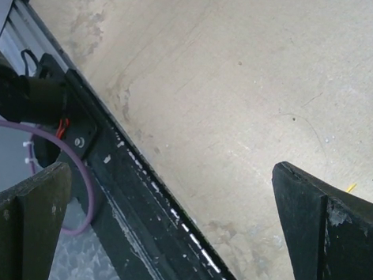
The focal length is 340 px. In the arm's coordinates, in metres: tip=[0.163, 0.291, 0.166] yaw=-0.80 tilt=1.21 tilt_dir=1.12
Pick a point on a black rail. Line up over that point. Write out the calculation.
Black rail: at (149, 184)
Where the gripper would land: (307, 179)
Error right in the picture ≈ -0.170 m
Error up in the picture ≈ -0.001 m
Picture right, in the arm's axes = (cos(yaw), sin(yaw)) = (cos(-0.80), sin(-0.80)) = (0.697, -0.717)
Picture up, in the arm's axes = (-sin(yaw), cos(yaw)) = (0.717, 0.697)
Move = error right · picture right + error up · picture up = -0.170 · (0.697, -0.717) + (-0.001) · (0.717, 0.697) = (-0.119, 0.121) m
Goal = tip + move = (0.163, 0.291) + (-0.119, 0.121) = (0.044, 0.412) m
Length of the move = √((-0.119)² + 0.121²) = 0.170 m
Lined up before moving (within 0.02 m)? 0.170 ≥ 0.02, so no
